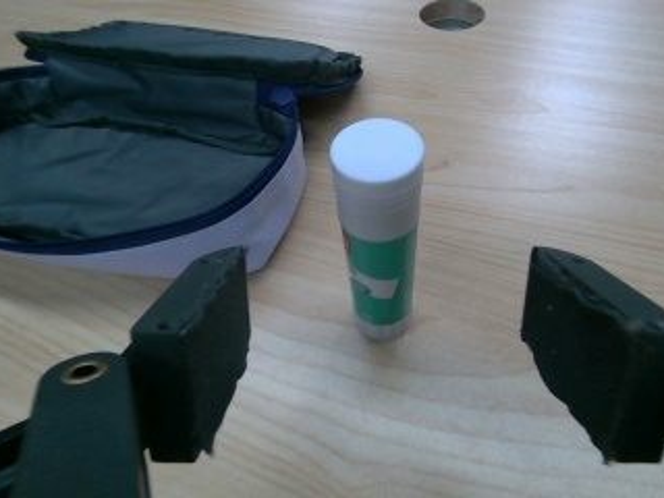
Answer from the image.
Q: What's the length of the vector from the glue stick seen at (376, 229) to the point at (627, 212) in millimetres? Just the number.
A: 157
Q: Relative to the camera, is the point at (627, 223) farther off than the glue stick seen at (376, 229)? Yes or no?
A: Yes
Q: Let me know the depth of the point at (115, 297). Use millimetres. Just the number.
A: 220
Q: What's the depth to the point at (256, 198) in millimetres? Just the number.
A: 196
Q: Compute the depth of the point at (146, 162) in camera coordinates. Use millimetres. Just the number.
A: 265
